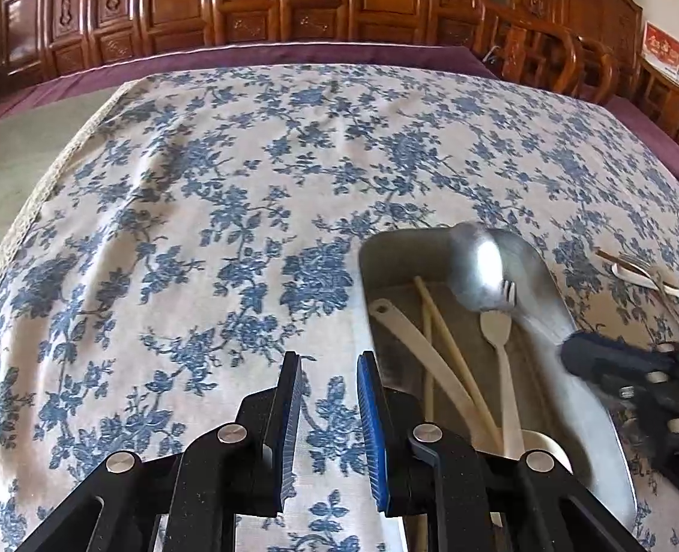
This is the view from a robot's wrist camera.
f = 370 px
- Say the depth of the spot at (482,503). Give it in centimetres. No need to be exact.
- 6 centimetres.
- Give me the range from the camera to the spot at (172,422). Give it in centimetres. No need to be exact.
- 19 centimetres.
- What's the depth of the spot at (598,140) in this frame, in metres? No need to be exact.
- 0.48 metres.
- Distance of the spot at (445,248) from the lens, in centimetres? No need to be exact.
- 23 centimetres.
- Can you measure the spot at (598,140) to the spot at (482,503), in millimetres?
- 644 millimetres.
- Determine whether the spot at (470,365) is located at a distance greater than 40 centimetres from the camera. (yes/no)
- No.
